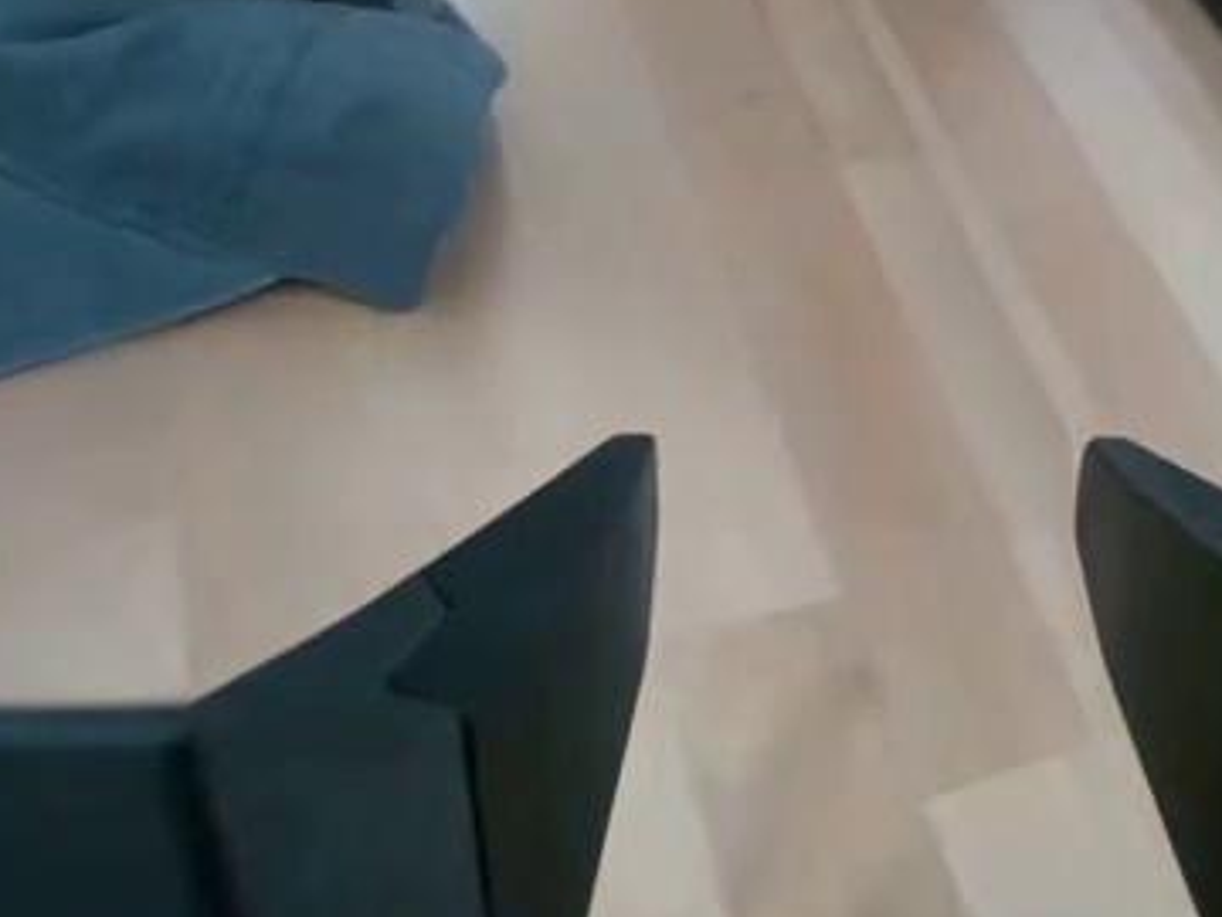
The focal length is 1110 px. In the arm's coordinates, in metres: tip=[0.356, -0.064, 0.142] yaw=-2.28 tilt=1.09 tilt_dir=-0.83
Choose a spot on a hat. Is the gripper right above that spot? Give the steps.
Hat: at (45, 168)
Spot straight below the gripper: (660, 894)
Offset right in the picture: about -0.155 m
Offset up in the picture: about 0.130 m
Picture right, in the arm's axes = (cos(yaw), sin(yaw)) = (cos(-2.28), sin(-2.28)) = (-0.651, -0.759)
Picture up, in the arm's axes = (-sin(yaw), cos(yaw)) = (0.759, -0.651)
Move = offset right * picture right + offset up * picture up = -0.155 * (-0.651, -0.759) + 0.130 * (0.759, -0.651) = (0.200, 0.033) m
New position = tip + move = (0.356, -0.064) + (0.200, 0.033) = (0.556, -0.031) m
Distance to move = sqrt(0.200^2 + 0.033^2) = 0.203 m
Lined up (within 0.02 m)? 0.203 >= 0.02, so no
